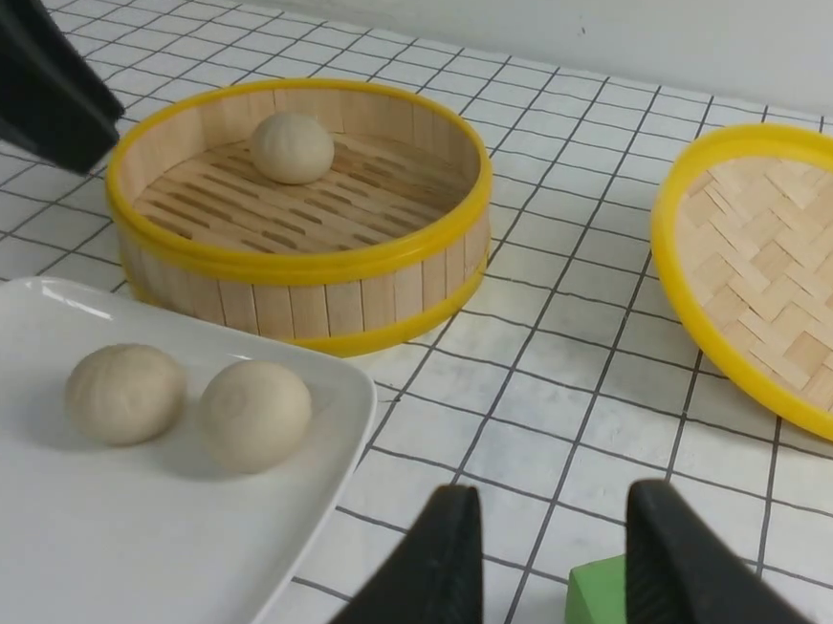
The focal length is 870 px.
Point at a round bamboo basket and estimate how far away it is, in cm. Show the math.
Location: (308, 268)
Endpoints: (111, 210), (489, 223)
Span in pixels = sqrt((489 - 111)^2 + (223 - 210)^2) = 378 px
Actual span ≈ 20.4 cm
Distance from the camera = focal length * actual span / span in pixels = 870 * 20.4 / 378 = 47.0 cm
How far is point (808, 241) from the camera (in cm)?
51.7
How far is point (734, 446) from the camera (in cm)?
44.1
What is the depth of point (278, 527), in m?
0.379
